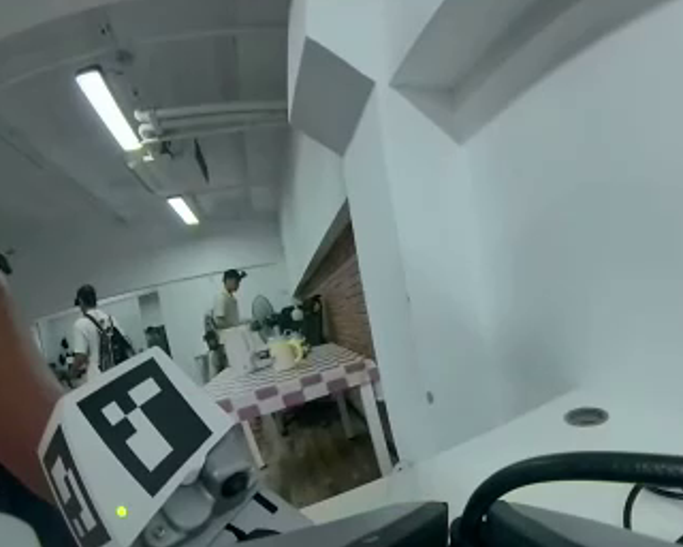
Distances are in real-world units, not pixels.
Prompt: Distance, the spot at pixel <681, 338> to the spot at pixel <494, 58>? Answer in a sentence.
Response: That's roughly 27.0in.

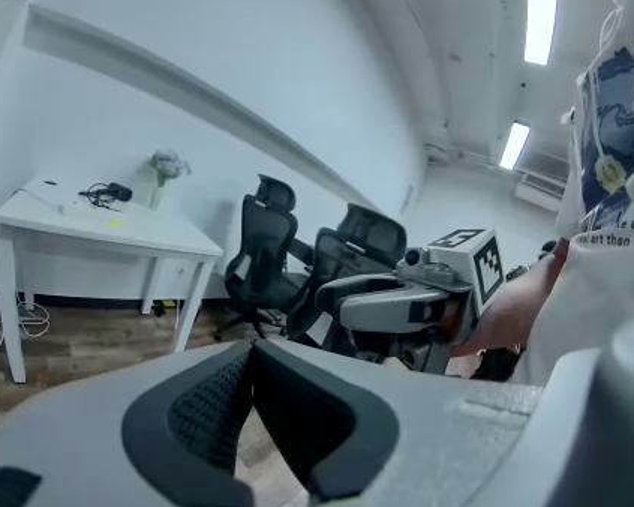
Prompt: Distance, the spot at pixel <180, 47> to the spot at pixel <185, 239>? Answer in a sentence.
Response: That's roughly 39.6in.

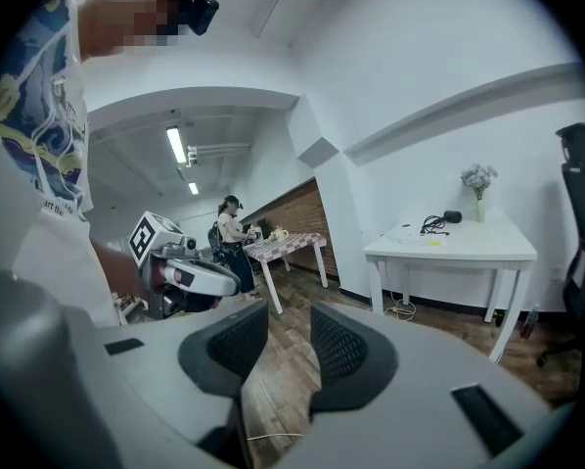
Prompt: Distance, the spot at pixel <324, 99> to the spot at pixel <334, 94>? Answer in a sentence.
Response: That's roughly 4.6in.

